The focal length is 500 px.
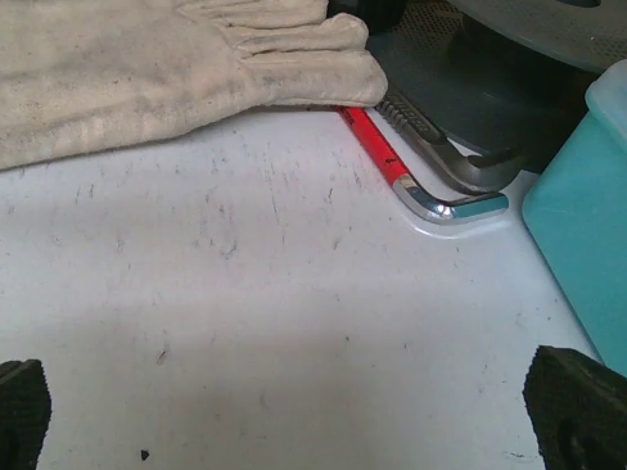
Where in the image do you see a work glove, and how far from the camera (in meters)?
[59,55], 0.226 meters

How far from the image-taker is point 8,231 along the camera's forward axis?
0.176 m

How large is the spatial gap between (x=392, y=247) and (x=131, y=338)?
0.116 meters

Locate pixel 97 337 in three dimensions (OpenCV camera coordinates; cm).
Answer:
(-7.2, 3.4, 16.3)

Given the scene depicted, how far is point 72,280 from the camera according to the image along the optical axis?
172 mm

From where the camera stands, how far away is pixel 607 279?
20.6 centimetres

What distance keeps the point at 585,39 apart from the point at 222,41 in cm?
18.6

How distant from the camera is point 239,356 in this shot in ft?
0.570

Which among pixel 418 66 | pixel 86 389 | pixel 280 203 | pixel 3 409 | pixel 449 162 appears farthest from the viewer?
pixel 418 66

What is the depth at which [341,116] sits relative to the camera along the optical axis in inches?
10.65

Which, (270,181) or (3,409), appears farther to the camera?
(270,181)

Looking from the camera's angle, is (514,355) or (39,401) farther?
(514,355)

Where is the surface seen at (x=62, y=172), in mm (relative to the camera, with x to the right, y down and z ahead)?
(-105, -26, 198)

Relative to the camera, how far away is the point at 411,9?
354 mm

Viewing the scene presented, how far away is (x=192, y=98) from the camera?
21.4cm

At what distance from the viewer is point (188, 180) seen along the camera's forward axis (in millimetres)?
215

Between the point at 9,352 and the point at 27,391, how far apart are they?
7.8 centimetres

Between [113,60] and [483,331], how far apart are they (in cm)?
20.5
